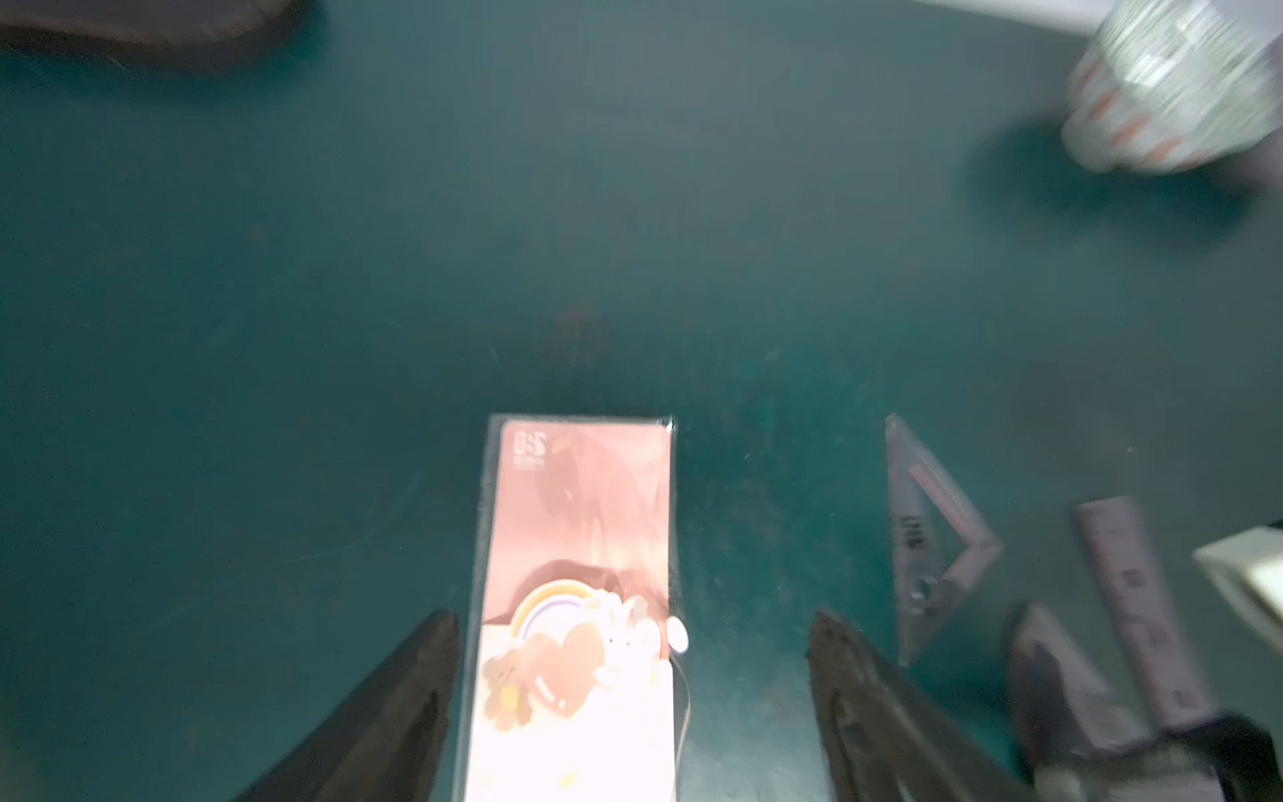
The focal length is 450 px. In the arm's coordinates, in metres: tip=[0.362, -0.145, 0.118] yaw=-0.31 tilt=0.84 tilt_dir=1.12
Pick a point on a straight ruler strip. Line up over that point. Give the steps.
Straight ruler strip: at (1138, 611)
Going straight down, the gripper lands at: (599, 609)
Error right in the picture: about 0.273 m
Error up in the picture: about -0.005 m
Picture right, in the arm's axes = (cos(yaw), sin(yaw)) = (cos(-0.31), sin(-0.31)) = (0.952, -0.305)
Picture up, in the arm's axes = (-sin(yaw), cos(yaw)) = (0.305, 0.952)
Move = error right * picture right + error up * picture up = 0.273 * (0.952, -0.305) + (-0.005) * (0.305, 0.952) = (0.258, -0.088) m
Target = tip + move = (0.362, -0.145) + (0.258, -0.088) = (0.620, -0.233) m
Length of the move = sqrt(0.258^2 + (-0.088)^2) = 0.273 m
Lined up before the move (within 0.02 m)? 0.273 >= 0.02, so no
